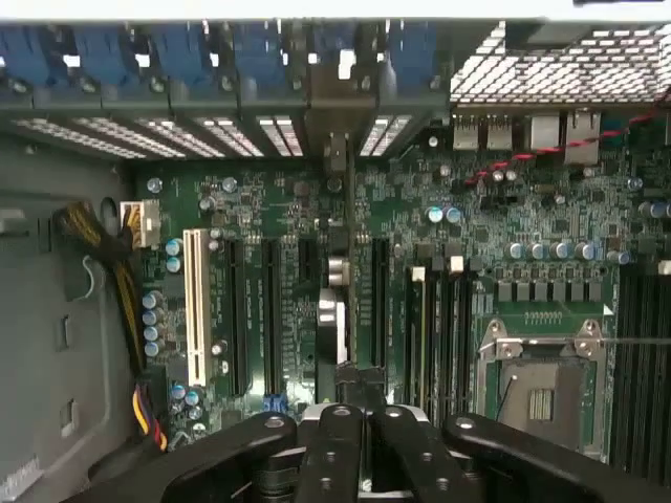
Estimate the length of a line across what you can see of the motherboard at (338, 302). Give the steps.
True size ≈ 27.2 cm
Edges: (145, 309), (618, 292)
Size in the image = √((618 − 145)² + (309 − 292)²) = 473 px
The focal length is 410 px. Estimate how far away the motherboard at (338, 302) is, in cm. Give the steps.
Distance = focal length × true size ÷ size in the image = 410 × 27.2 ÷ 473 = 23.6 cm
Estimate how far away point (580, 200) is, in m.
0.234
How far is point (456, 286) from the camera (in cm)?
23.0
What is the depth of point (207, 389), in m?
0.240
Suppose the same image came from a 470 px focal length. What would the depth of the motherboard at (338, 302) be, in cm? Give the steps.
Distance = focal length × true size ÷ size in the image = 470 × 27.2 ÷ 473 = 27.0 cm
